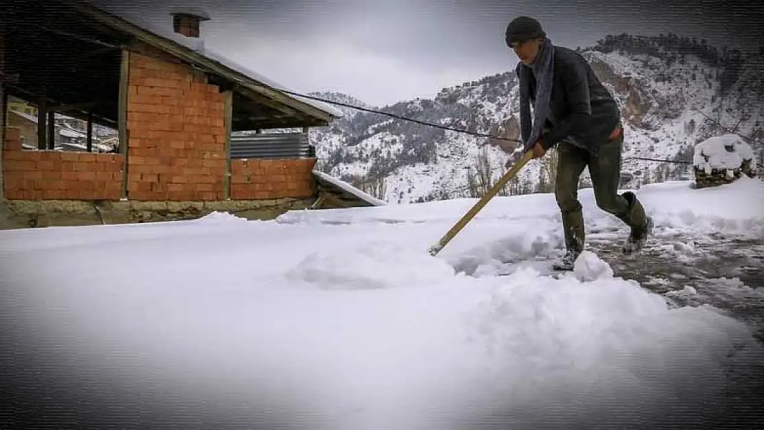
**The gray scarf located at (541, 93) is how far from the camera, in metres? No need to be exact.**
3.7 m

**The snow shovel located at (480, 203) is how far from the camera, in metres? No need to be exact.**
4.0 m

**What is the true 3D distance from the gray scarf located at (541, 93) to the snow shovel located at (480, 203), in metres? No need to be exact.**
0.8 m

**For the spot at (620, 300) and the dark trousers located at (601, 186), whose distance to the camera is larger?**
the dark trousers located at (601, 186)

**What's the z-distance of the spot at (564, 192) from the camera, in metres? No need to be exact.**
4.2 m

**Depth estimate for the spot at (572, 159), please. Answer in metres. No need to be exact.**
4.2 m

